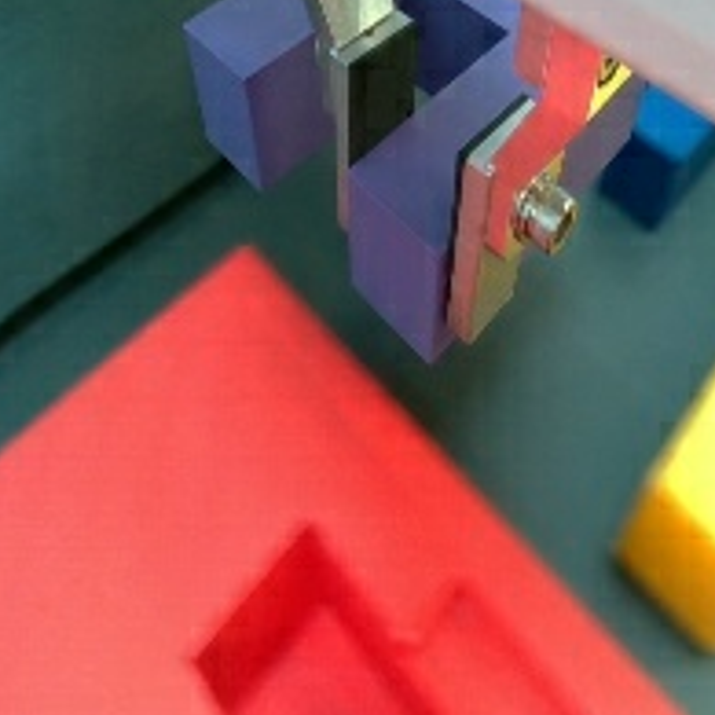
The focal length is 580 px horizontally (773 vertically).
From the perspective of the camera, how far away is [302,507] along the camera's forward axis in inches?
5.25

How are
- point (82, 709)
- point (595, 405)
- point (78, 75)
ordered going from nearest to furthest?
point (82, 709), point (595, 405), point (78, 75)

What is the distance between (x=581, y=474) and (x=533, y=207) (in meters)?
0.102

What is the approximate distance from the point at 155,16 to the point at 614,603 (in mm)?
245

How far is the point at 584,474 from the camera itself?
19.4 cm

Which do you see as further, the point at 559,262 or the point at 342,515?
the point at 559,262

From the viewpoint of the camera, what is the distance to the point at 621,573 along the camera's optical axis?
17.7 centimetres

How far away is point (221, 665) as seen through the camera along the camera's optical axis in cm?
13.4

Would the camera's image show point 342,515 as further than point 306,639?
No

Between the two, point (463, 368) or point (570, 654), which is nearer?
point (570, 654)

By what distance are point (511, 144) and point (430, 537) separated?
0.217 ft

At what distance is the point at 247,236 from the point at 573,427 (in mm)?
146

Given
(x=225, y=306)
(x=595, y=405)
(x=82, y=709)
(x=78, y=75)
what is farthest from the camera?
(x=78, y=75)

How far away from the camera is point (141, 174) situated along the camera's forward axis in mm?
245

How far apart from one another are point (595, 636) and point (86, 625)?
0.354 feet

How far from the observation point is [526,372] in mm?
214

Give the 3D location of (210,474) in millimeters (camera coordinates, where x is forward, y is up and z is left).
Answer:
(138, -21, 35)

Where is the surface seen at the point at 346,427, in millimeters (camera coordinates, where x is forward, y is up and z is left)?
(143, -13, 3)

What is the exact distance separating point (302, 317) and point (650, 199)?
0.166m

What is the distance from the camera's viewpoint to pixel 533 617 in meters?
0.120

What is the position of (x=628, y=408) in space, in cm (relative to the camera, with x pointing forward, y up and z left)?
(20.5, -1.4, -9.9)

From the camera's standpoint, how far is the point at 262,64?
17.6 cm

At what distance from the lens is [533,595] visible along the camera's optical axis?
12.2 centimetres
